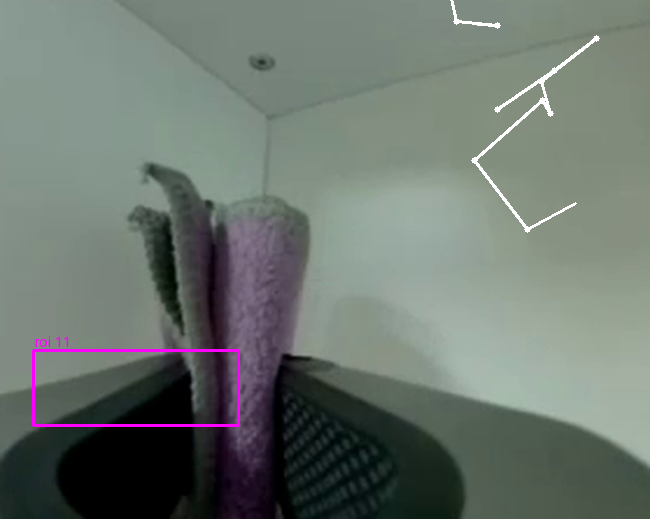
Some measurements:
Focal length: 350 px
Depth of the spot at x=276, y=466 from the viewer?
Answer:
10.6 centimeters
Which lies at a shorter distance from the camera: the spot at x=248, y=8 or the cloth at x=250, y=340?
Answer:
the cloth at x=250, y=340
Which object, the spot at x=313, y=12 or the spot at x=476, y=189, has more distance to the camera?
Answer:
the spot at x=476, y=189
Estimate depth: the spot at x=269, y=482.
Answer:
10.5 centimeters
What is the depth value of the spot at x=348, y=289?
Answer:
20.9 centimeters
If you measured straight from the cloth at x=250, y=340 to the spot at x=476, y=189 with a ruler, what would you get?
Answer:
14.5 centimeters
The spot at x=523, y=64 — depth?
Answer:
17.6 centimeters
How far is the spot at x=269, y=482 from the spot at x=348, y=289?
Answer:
12.0 centimeters
